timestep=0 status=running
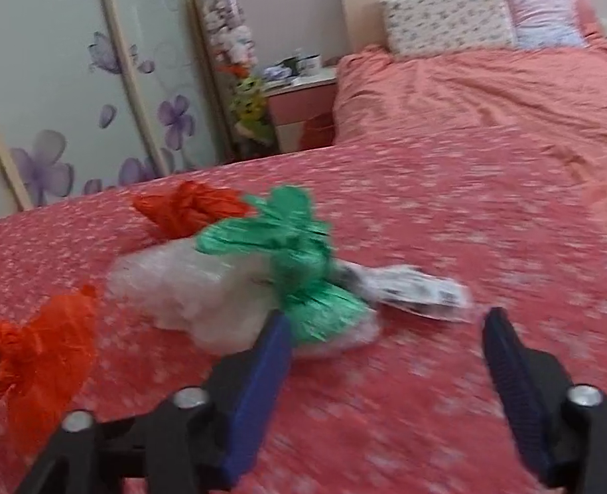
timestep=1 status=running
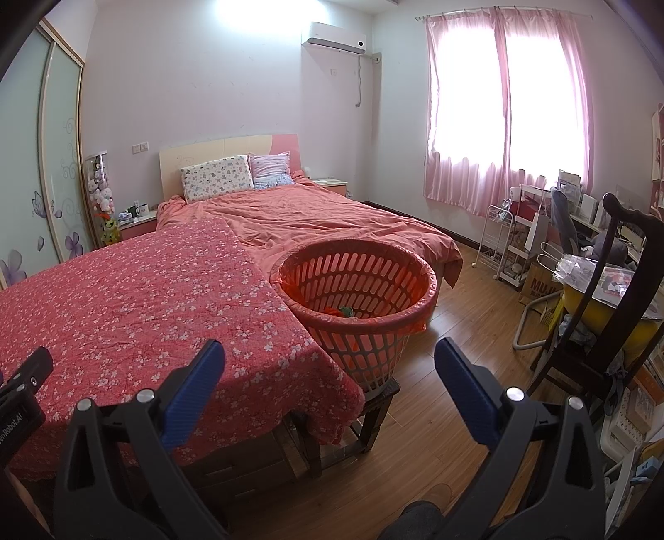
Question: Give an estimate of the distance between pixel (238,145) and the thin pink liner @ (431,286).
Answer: 248.8 cm.

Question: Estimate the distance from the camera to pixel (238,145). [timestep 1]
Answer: 221.1 cm.

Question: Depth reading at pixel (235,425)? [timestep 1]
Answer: 23.8 cm.

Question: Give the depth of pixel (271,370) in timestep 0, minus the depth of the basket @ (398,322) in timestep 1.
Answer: -21.4 cm.

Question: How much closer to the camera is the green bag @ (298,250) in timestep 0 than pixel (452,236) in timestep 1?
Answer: 230.0 cm.

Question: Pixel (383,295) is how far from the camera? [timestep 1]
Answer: 55.6 cm.

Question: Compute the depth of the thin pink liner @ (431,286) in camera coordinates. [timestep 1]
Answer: 38.8 cm.

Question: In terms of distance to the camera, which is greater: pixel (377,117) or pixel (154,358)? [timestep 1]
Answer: Pixel (377,117).

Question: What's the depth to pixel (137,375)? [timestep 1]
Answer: 20.4 cm.

